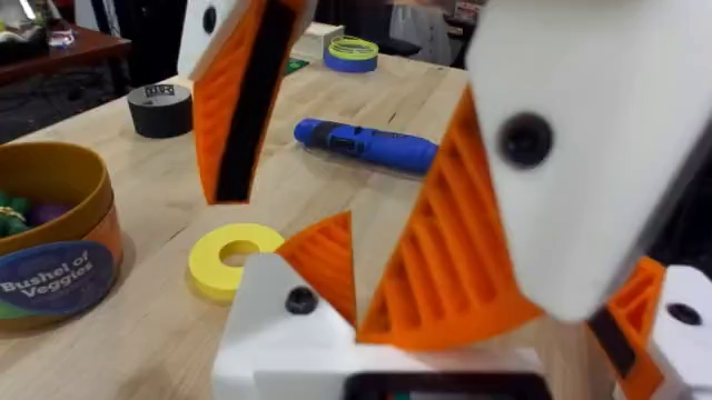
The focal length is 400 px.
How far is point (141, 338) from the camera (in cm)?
31.5
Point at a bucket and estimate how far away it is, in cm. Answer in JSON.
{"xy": [50, 245], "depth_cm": 27.4}
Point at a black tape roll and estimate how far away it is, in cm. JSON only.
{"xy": [161, 109], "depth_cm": 55.4}
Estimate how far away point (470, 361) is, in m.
0.082
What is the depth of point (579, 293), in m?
0.080
